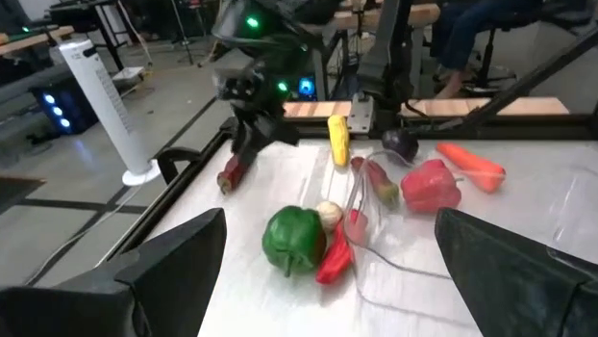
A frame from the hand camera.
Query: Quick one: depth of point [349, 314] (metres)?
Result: 0.35 metres.
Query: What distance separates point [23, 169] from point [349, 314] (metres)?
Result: 3.26 metres.
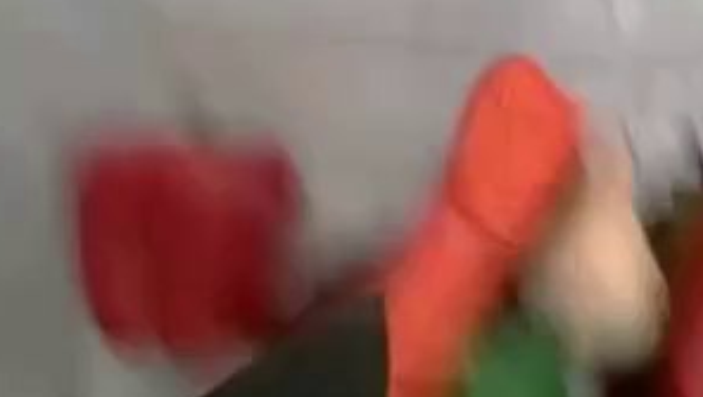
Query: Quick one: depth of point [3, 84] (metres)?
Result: 0.35 metres.
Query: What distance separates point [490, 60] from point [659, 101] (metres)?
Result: 0.07 metres.
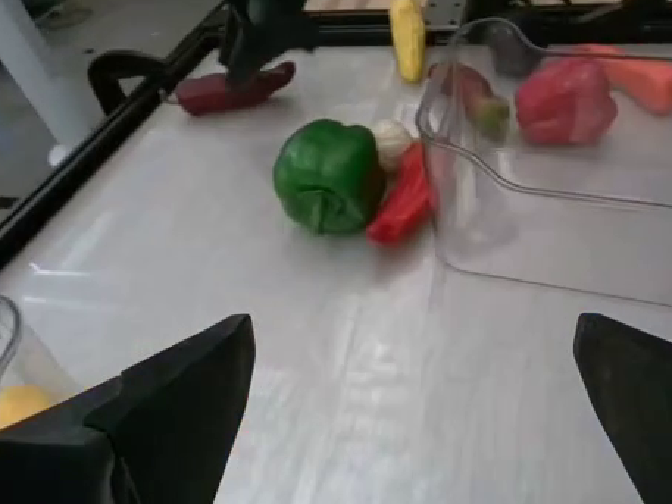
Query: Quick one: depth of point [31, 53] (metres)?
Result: 1.81 metres.
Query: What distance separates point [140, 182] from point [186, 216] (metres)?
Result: 0.08 metres.
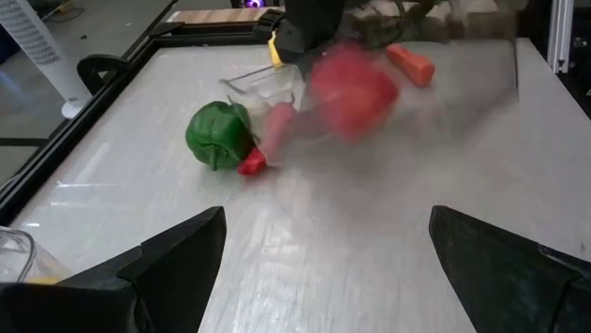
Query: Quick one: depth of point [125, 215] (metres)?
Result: 0.37 metres.
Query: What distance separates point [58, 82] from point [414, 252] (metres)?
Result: 2.27 metres.
